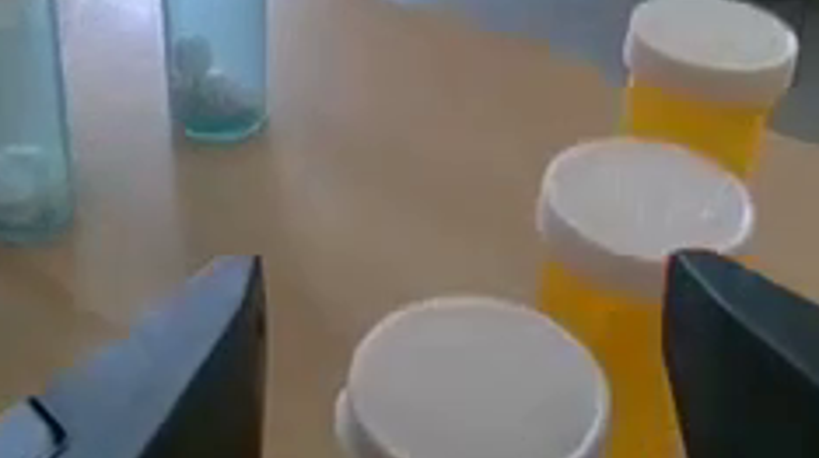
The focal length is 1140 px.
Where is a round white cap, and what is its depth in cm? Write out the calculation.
Pixel: (708, 43)
Endpoints: (632, 28), (792, 68)
Apparent size = √((792 - 632)² + (68 - 28)²) = 165 px
True size ≈ 2.5 cm
Distance from the camera = focal length × true size / apparent size = 1140 × 2.5 / 165 = 17.3 cm
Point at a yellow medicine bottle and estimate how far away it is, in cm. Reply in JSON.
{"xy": [645, 204], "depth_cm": 13.9}
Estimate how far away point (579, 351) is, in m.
0.116
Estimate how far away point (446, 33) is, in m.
0.303
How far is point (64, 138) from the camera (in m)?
0.221
